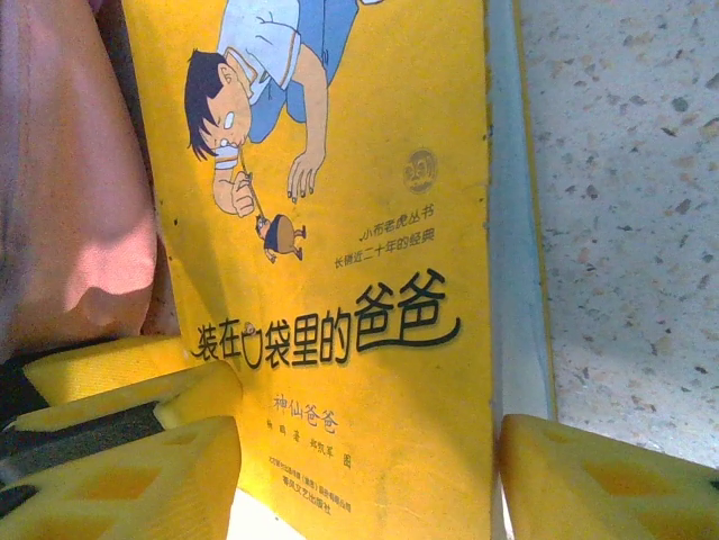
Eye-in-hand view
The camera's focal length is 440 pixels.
Could you figure out which of the spot at x=407, y=120 and the spot at x=17, y=259 is farther away?
Answer: spot at x=17, y=259
How far is the spot at x=653, y=363 from where the picture was taken in centimeters? Just the number.
Answer: 10.6
Compare the depth of the spot at x=337, y=77 and the spot at x=164, y=108; which is closer to the camera?
Answer: spot at x=337, y=77
please estimate depth for the spot at x=375, y=495
In centimeters, please. Just the number.
Answer: 11.6
Next, the distance between the spot at x=653, y=363 and the spot at x=375, y=495. In centimeters, please. Just the number.
Answer: 7.7
